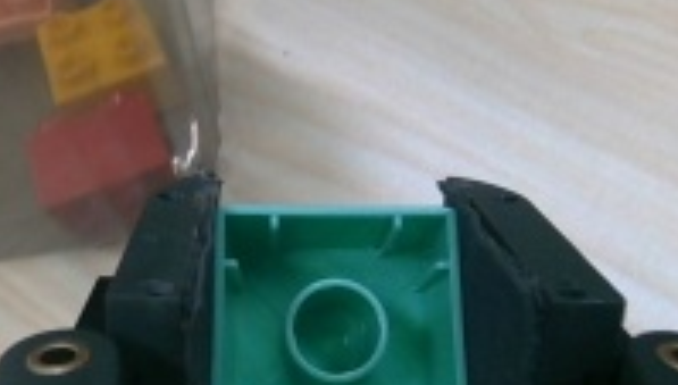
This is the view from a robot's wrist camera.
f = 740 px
How far away from the viewer does the surface at <400, 298> sit in inches? Answer: 3.8
Estimate depth: the surface at <499, 345>. Measure in inches. Answer: 3.2
How much farther from the camera is the surface at <253, 86> than the surface at <638, 356> in inches? Answer: 5.9
What's the depth to the green toy brick seen at <339, 332> in inches? Answer: 3.7
Taking depth into account, what's the distance between the green toy brick seen at <339, 332> and the surface at <676, 134> in inches? Answer: 5.7
From the camera's point of view, is the surface at <359, 80> more than 6 inches away? Answer: yes
